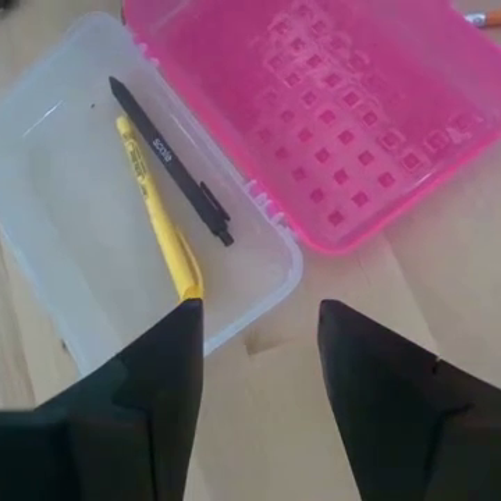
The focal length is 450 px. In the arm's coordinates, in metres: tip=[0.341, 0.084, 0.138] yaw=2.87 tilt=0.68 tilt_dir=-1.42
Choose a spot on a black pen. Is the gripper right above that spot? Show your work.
Black pen: pixel (174, 159)
Spot straight below the gripper: (324, 347)
Gap right in the image ≈ -0.082 m
Gap up in the image ≈ 0.112 m
Image right, in the arm's axes = (cos(yaw), sin(yaw)) = (cos(2.87), sin(2.87)) = (-0.963, 0.268)
Image up, in the arm's axes = (-sin(yaw), cos(yaw)) = (-0.268, -0.963)
Move = gap right × image right + gap up × image up = -0.082 × (-0.963, 0.268) + 0.112 × (-0.268, -0.963) = (0.049, -0.130) m
New position = tip + move = (0.341, 0.084) + (0.049, -0.130) = (0.390, -0.046) m
Distance to move = √(0.049² + (-0.130)²) = 0.139 m
Lined up (within 0.02 m)? 0.139 ≥ 0.02, so no
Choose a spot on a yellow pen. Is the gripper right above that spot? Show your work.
Yellow pen: pixel (160, 209)
Spot straight below the gripper: (324, 347)
Gap right in the image ≈ -0.090 m
Gap up in the image ≈ 0.081 m
Image right, in the arm's axes = (cos(yaw), sin(yaw)) = (cos(2.87), sin(2.87)) = (-0.963, 0.268)
Image up, in the arm's axes = (-sin(yaw), cos(yaw)) = (-0.268, -0.963)
Move = gap right × image right + gap up × image up = -0.090 × (-0.963, 0.268) + 0.081 × (-0.268, -0.963) = (0.065, -0.102) m
New position = tip + move = (0.341, 0.084) + (0.065, -0.102) = (0.406, -0.018) m
Distance to move = √(0.065² + (-0.102)²) = 0.121 m
Lined up (within 0.02 m)? 0.121 ≥ 0.02, so no
